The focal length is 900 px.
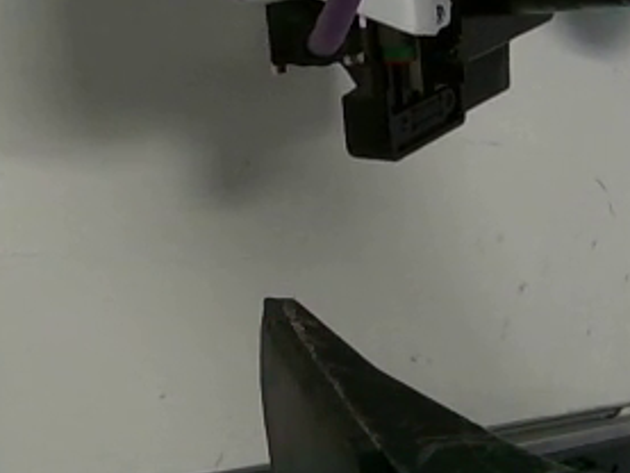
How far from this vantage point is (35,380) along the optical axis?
31.1 centimetres

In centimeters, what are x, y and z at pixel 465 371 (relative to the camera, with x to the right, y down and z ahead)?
(7.8, 7.2, 50.5)

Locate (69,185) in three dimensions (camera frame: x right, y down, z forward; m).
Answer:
(-0.087, -0.018, 0.310)

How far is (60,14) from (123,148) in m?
0.06

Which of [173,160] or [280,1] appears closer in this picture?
[280,1]

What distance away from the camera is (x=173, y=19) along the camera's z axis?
0.33m

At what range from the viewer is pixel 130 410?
0.35 meters

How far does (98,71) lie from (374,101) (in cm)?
10.2

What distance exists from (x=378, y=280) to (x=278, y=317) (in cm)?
30.9

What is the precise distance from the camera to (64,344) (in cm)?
31.8

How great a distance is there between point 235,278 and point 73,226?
0.272ft

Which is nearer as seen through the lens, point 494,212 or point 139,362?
point 139,362

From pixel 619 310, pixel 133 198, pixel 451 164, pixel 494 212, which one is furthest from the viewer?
pixel 619 310

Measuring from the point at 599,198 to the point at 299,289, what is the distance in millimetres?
252

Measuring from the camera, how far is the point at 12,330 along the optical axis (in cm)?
30.2

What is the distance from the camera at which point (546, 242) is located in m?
0.54

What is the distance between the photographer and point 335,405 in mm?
98

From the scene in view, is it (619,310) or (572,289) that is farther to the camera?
(619,310)

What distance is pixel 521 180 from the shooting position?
0.52 meters

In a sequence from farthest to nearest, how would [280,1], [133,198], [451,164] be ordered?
[451,164], [133,198], [280,1]

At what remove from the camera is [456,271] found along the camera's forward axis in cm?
48.6

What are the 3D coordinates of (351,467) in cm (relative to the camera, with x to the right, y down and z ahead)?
(0.3, 2.1, 8.6)
